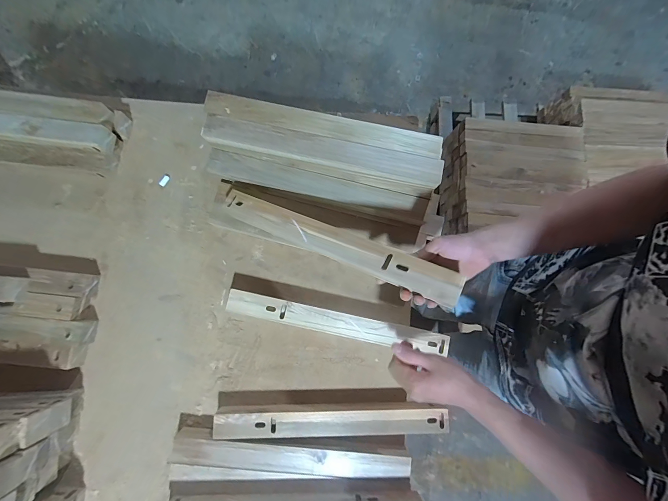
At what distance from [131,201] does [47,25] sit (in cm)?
153.7

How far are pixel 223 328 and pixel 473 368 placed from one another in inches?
21.96

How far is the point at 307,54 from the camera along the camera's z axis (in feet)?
4.99

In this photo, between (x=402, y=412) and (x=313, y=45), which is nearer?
(x=402, y=412)

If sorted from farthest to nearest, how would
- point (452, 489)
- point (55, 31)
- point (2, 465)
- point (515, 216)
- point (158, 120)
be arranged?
point (55, 31) > point (452, 489) > point (515, 216) > point (158, 120) > point (2, 465)

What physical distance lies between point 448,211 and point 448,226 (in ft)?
0.18

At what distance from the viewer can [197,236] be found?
0.67 metres

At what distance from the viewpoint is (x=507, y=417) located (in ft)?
1.31

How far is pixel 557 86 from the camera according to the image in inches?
55.70

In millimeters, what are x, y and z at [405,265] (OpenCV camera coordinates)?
(109, 23, 461)

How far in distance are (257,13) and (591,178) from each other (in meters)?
1.73

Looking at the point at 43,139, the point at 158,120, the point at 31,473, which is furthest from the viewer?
the point at 158,120

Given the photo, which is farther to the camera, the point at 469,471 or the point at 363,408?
the point at 469,471

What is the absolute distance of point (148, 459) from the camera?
0.61 m

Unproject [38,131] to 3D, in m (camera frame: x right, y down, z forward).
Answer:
(-0.584, -0.236, 0.596)

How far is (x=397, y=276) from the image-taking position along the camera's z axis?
464 millimetres

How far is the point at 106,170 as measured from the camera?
66.0 cm

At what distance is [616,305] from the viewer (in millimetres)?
338

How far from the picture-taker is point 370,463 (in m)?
0.58

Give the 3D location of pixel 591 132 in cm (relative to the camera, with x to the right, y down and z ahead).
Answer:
(92.2, -42.3, 108.2)

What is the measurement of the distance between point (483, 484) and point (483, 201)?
3.865ft

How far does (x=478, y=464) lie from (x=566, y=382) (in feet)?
3.98
